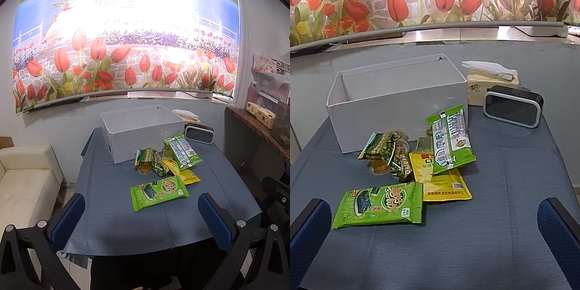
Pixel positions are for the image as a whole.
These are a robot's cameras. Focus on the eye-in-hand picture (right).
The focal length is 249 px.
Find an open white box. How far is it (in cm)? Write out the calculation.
Position in the image: (396, 101)
Edge pixels: (329, 115), (467, 85)
Size in the image = sqrt((467 - 329)**2 + (115 - 85)**2) = 141 px
True size ~ 28.3 cm
Distance = focal length * true size / size in the image = 249 * 28.3 / 141 = 50.0 cm
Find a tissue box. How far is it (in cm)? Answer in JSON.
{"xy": [491, 84], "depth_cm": 59.2}
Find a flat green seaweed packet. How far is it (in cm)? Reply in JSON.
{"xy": [378, 205], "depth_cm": 37.1}
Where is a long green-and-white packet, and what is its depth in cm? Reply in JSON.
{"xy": [450, 142], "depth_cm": 43.3}
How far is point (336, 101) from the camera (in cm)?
53.7
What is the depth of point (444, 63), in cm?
65.4
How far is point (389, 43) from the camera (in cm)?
77.6
